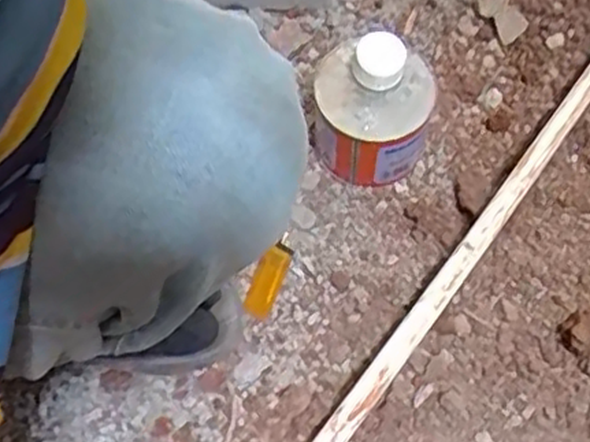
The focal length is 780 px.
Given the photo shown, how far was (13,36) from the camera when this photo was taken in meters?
0.194

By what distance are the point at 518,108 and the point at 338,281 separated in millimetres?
232

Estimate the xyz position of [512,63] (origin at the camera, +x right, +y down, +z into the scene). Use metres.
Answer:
(0.203, -0.147, 0.719)

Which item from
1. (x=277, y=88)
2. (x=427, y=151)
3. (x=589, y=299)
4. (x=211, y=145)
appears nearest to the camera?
(x=211, y=145)

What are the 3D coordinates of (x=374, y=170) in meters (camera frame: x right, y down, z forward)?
(0.067, -0.043, 0.653)

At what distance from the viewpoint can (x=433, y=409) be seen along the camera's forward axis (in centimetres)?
57.1

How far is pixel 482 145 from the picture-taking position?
2.249 feet

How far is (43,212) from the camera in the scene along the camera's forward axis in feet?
0.784

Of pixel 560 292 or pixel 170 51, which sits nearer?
pixel 170 51

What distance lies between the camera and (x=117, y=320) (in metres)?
0.306

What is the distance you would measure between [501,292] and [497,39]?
251mm

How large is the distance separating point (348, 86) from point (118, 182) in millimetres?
415

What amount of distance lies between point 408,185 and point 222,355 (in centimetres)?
21.5

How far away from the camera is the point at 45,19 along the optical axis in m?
0.202

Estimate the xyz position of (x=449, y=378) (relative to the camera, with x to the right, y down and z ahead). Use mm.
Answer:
(118, 120, 590)

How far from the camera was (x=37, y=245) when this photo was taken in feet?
0.801

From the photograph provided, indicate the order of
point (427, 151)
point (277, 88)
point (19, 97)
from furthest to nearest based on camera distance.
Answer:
point (427, 151), point (277, 88), point (19, 97)

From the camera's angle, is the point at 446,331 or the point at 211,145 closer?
the point at 211,145

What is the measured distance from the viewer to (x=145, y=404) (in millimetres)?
613

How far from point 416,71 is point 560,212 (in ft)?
0.577

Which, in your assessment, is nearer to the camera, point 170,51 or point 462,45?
point 170,51

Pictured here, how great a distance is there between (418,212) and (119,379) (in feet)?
0.915

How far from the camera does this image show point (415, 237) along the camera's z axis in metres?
0.658
